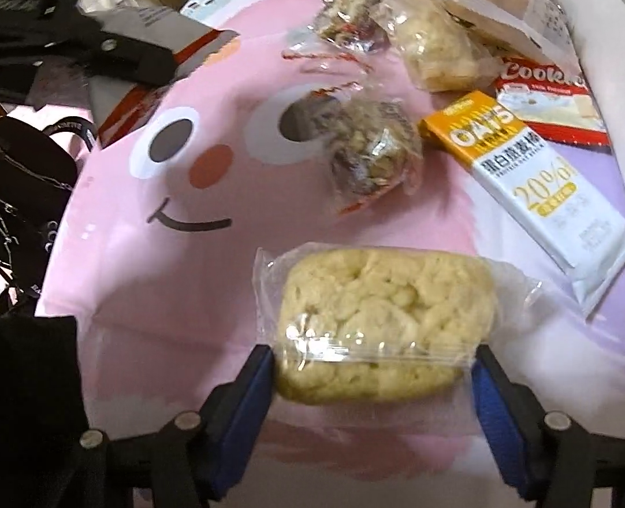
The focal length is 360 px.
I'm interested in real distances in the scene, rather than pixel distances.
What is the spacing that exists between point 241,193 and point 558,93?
7.69 inches

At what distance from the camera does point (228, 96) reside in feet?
0.805

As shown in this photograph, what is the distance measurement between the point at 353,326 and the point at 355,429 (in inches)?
2.65

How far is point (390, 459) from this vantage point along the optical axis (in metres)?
0.129

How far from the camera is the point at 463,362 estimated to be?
0.312 ft

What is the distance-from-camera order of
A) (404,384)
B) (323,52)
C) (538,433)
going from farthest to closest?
(323,52), (404,384), (538,433)

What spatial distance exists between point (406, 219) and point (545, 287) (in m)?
0.074

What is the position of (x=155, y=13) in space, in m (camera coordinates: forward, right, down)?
(0.129, -0.081, -0.113)

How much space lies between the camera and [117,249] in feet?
0.725

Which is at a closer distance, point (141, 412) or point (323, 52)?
point (141, 412)

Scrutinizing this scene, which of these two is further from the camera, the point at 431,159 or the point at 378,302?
the point at 431,159

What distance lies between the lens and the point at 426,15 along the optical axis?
0.537ft

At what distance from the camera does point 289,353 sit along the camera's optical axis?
10.4 centimetres

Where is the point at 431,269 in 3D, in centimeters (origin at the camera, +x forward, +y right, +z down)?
(10.8, 3.8, 0.5)

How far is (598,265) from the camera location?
112 millimetres

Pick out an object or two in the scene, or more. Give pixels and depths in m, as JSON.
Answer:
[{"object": "table", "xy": [151, 300], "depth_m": 0.196}, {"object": "oat bar", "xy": [535, 184], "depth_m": 0.132}, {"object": "nut cluster packet", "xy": [370, 149], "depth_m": 0.151}, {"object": "cookie packet", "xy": [549, 103], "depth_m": 0.151}, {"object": "rice cake packet", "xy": [384, 323], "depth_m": 0.098}]

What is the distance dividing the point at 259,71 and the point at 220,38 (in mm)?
91

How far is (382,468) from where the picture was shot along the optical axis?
0.129 m
